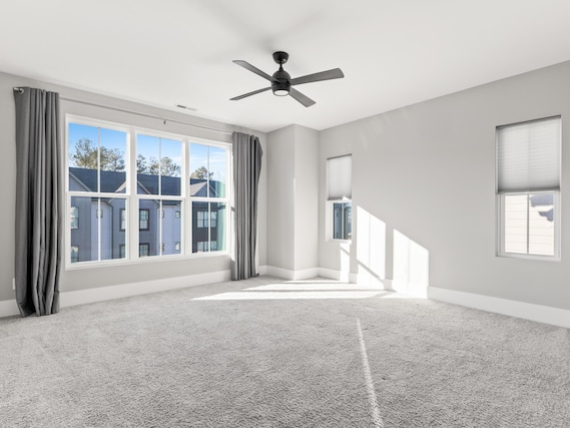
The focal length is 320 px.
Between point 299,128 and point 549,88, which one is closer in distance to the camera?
point 549,88

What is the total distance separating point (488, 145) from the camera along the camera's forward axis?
12.9ft

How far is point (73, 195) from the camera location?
14.0 ft

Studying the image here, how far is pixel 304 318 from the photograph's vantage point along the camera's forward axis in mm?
3638

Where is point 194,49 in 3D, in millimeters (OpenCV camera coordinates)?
(-906, -1654, 3231)

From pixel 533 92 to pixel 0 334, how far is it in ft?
20.2

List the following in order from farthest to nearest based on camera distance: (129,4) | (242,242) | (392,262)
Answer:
(242,242)
(392,262)
(129,4)

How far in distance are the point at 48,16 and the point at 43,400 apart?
2.96 metres

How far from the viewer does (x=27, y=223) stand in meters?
3.80

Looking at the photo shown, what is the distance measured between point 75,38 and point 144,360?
9.85ft

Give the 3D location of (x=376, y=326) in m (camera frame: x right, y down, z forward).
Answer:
(0.96, 1.19, 3.37)

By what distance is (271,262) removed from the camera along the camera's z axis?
6.28 meters

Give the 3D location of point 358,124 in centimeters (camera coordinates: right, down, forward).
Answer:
(126, -154, 550)

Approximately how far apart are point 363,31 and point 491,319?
3.34 m

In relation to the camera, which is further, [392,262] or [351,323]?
[392,262]

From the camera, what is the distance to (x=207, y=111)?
16.9ft

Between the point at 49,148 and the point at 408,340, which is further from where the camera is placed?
the point at 49,148

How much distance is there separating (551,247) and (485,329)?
4.04 ft

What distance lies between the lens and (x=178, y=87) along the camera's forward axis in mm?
4196

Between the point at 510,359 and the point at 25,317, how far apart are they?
4.94 m

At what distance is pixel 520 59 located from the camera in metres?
3.35

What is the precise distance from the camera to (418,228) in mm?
4627

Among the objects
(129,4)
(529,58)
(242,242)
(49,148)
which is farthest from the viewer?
(242,242)
